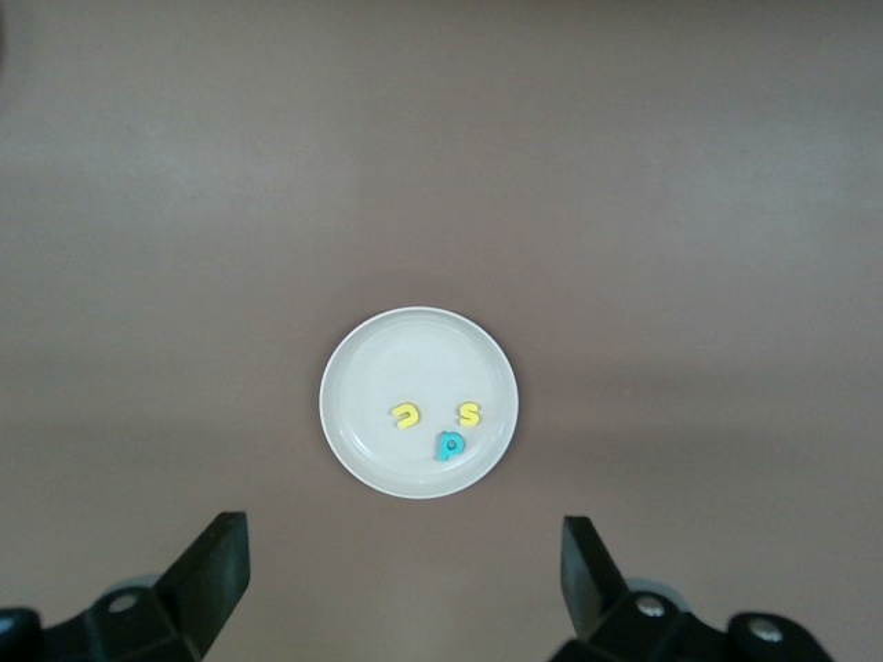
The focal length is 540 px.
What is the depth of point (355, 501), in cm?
57.2
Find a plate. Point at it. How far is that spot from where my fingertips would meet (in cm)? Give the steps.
Where the fingertips would meet: pixel (409, 527), depth ≈ 16.4 cm
Plate: pixel (418, 393), depth ≈ 55.0 cm
Forward = object depth - fingertip depth = 55.0 - 16.4 = 38.6 cm
Right of the fingertips ≈ -1.6 cm
Down from the fingertips ≈ 0.2 cm
Distance = √(forward² + right² + down²) = √(38.6² + (-1.6)² + 0.2²) = 38.6 cm
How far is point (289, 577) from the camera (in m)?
0.586
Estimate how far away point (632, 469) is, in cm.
56.6
